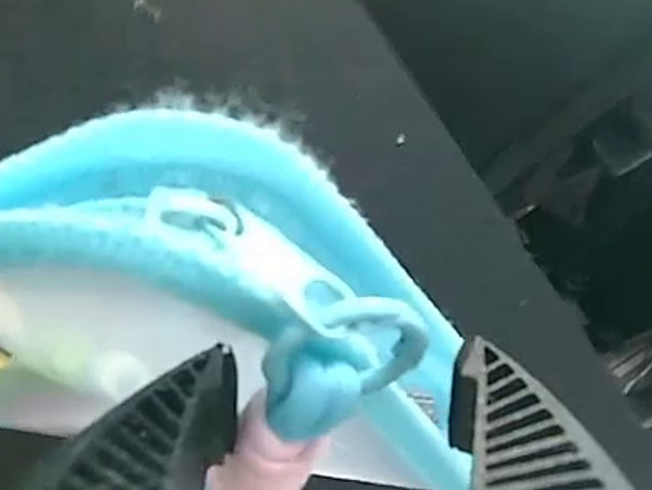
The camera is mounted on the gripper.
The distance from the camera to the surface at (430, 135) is 51.7 cm.
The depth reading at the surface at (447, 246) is 46.9 cm.
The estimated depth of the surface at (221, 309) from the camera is 14.1 cm.
